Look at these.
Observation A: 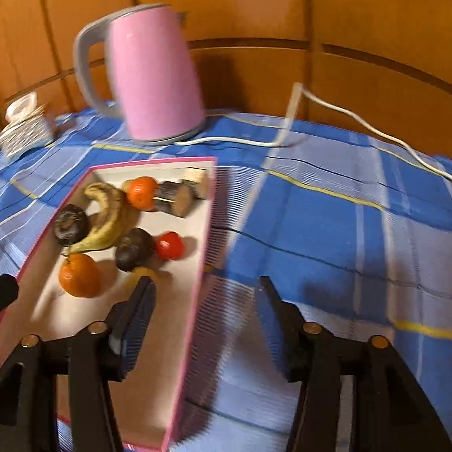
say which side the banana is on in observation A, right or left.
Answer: Left
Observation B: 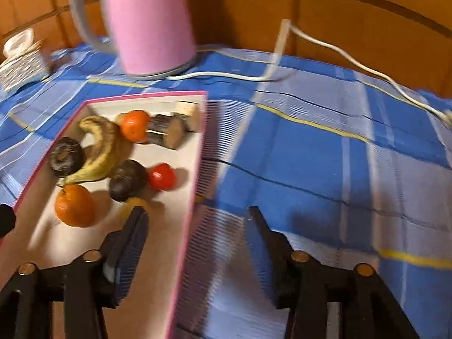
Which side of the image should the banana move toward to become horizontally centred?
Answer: Right
